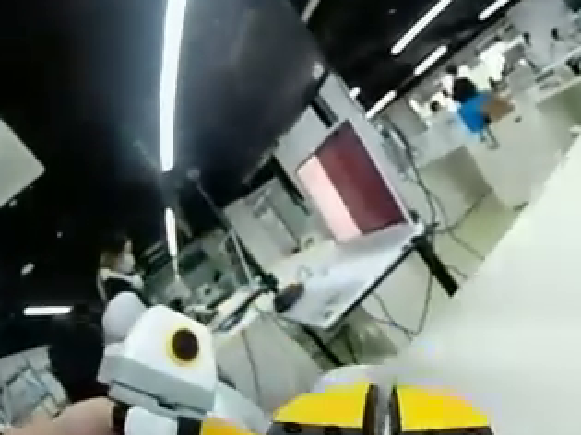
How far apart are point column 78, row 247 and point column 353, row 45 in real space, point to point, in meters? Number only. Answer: 4.447
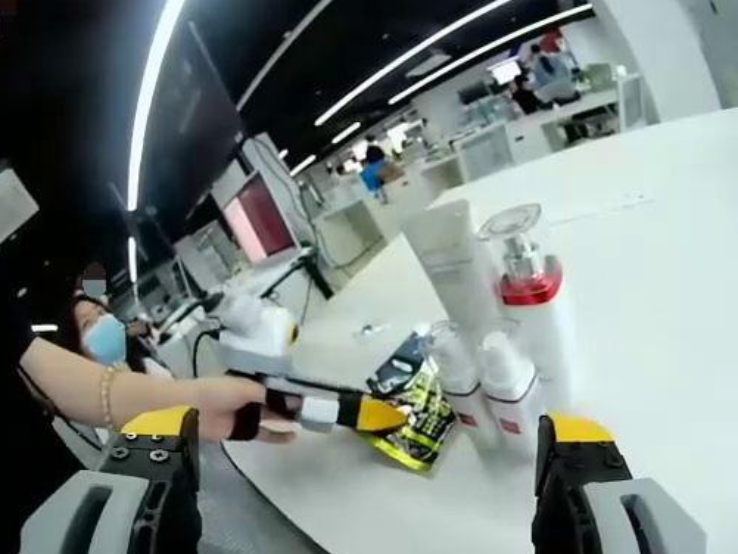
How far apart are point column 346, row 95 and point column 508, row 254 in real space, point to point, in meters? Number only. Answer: 5.385
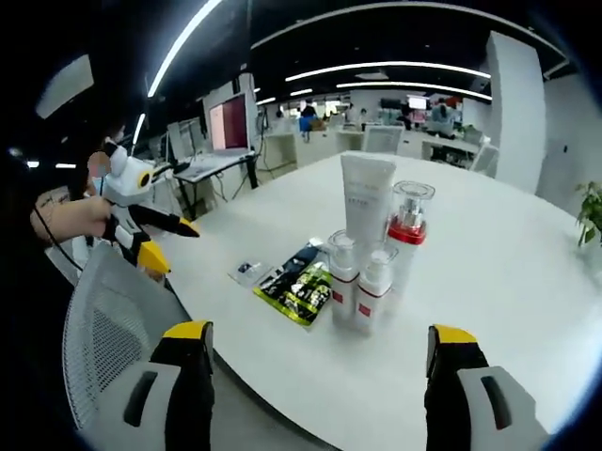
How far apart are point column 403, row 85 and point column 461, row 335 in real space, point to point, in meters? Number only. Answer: 5.697
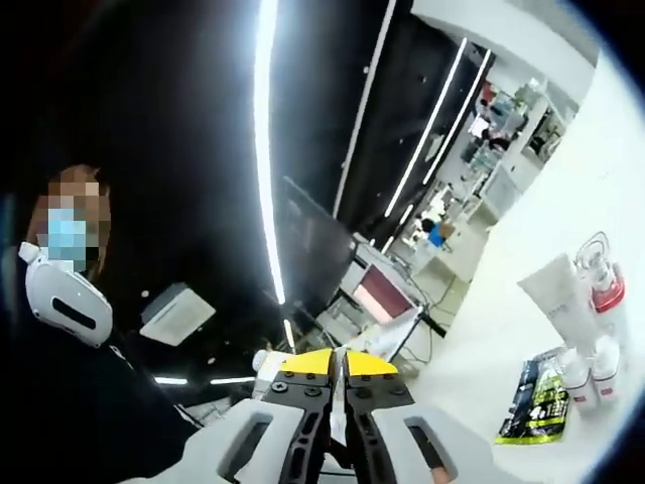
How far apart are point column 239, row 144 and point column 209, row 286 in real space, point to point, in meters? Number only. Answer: 2.084
